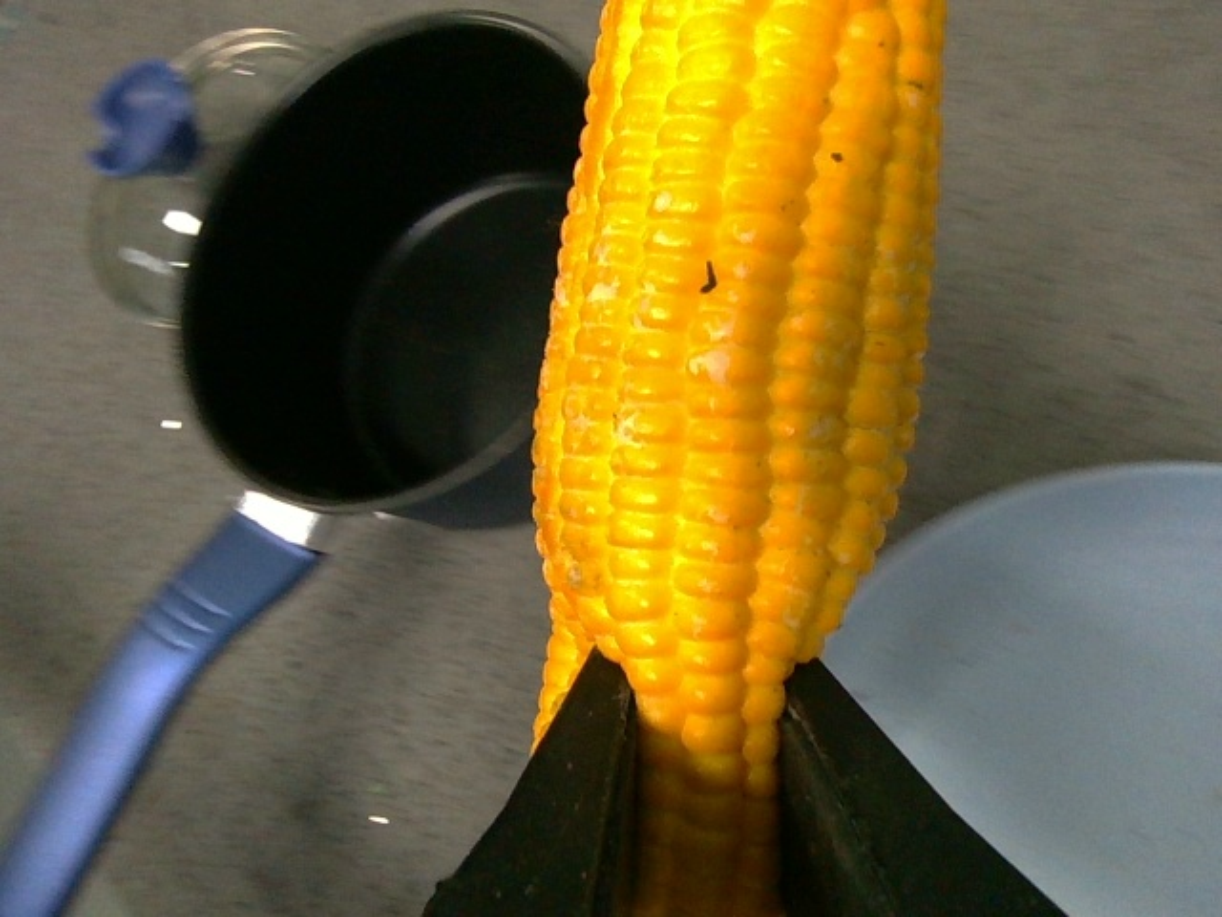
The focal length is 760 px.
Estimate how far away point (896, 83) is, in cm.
8.3
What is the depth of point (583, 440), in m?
0.087
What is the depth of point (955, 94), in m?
0.271
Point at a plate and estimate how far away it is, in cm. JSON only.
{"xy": [1028, 644], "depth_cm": 21.7}
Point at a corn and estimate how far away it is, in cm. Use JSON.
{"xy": [728, 415], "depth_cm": 7.9}
